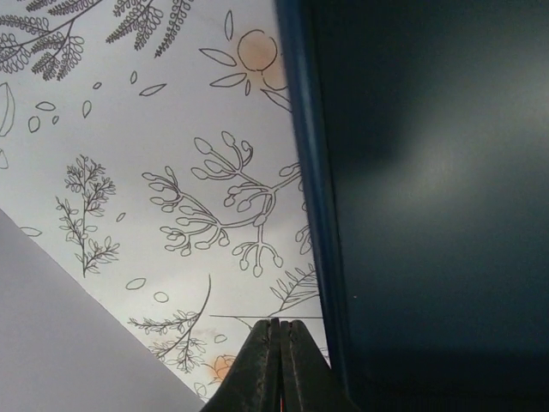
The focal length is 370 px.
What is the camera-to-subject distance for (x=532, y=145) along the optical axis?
0.331 feet

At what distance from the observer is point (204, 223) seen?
128 millimetres

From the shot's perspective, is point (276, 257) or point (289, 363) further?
point (276, 257)

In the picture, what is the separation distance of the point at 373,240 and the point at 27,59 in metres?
0.120

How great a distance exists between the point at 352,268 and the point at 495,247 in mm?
45

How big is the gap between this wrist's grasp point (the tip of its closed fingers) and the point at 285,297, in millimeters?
44

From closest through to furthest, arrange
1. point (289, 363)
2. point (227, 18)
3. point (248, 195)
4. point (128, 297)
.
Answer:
1. point (289, 363)
2. point (227, 18)
3. point (248, 195)
4. point (128, 297)

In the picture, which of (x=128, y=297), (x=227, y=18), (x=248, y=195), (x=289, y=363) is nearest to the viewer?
(x=289, y=363)

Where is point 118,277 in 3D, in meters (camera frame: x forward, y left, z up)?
(0.149, 0.063, -0.029)

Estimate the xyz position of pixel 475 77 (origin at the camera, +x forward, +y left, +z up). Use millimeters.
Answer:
(94, -52, 33)

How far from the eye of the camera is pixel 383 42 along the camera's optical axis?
9.4 cm

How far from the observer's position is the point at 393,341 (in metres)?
0.138

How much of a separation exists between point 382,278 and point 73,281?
0.124m

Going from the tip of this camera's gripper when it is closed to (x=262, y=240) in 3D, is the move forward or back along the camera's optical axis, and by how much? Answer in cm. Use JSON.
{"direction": "forward", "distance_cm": 3.3}

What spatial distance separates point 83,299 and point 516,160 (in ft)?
0.553

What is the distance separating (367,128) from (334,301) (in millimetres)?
63

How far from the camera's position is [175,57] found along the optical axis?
10.2 centimetres

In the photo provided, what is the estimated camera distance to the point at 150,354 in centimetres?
17.2

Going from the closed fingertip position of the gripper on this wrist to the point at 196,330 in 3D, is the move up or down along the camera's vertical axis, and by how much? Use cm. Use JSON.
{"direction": "down", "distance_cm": 1.8}

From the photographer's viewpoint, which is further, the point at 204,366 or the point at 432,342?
the point at 204,366

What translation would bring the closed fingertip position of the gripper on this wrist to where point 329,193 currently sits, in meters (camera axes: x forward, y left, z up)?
(0.020, -0.015, 0.038)

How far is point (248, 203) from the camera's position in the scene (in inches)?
4.78

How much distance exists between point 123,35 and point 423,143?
0.089m

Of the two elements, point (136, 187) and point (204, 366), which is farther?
point (204, 366)

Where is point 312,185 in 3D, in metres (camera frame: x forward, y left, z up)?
(0.114, -0.012, 0.006)

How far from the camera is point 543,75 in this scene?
92mm

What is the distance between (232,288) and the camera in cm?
14.1
